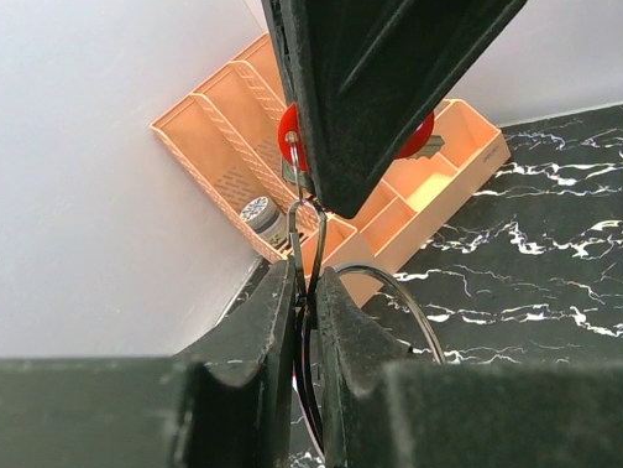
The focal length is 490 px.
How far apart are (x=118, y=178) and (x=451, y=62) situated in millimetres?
651

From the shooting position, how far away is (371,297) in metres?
0.606

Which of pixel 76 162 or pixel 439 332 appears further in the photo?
pixel 76 162

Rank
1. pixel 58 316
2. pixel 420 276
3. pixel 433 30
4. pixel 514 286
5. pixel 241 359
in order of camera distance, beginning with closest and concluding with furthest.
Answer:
pixel 241 359
pixel 433 30
pixel 514 286
pixel 420 276
pixel 58 316

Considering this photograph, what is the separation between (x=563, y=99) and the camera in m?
0.686

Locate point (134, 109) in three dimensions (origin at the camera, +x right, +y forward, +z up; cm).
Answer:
(-26.3, 71.2, 18.5)

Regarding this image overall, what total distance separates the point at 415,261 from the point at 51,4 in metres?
0.588

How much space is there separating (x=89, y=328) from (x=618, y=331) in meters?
0.611

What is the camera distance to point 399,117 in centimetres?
13.0

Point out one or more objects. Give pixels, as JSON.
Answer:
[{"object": "keyring", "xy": [418, 311]}]

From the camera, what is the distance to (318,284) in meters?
0.127

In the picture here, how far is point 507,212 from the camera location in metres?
0.580

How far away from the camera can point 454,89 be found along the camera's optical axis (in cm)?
76.0

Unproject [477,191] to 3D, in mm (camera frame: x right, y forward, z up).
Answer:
(220, 639, 57)

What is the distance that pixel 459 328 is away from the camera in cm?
50.1

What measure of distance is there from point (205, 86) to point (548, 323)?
57.8 cm

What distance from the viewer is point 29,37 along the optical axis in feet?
2.011

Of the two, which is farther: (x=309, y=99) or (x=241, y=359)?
(x=309, y=99)
